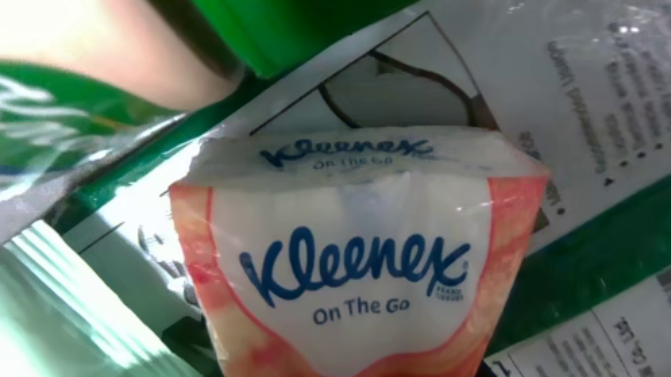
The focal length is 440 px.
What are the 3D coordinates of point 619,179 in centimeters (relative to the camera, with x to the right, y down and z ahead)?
(5.6, -0.2, 8.4)

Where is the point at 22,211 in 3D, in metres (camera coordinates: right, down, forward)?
(-0.052, 0.004, 0.074)

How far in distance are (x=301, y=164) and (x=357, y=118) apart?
17mm

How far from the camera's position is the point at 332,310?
0.199ft

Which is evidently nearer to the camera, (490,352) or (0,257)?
(0,257)

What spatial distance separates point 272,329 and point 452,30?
0.055 m

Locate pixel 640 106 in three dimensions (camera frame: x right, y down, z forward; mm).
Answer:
(57, -15, 79)

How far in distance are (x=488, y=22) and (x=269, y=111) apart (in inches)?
1.57

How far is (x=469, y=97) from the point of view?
76 mm

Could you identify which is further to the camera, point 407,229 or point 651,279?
point 651,279

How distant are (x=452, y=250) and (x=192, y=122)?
47 millimetres

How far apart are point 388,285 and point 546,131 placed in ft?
0.144

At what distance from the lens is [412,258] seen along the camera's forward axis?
0.060m

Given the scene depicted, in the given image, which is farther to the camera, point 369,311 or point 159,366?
point 159,366

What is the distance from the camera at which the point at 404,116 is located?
0.077m

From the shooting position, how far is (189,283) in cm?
8.5

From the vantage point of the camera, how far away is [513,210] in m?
0.060

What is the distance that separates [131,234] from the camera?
8.1cm

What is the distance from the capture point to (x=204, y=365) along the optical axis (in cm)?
8.6

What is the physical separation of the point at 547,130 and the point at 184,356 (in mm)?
81

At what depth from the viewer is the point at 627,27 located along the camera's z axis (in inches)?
2.92
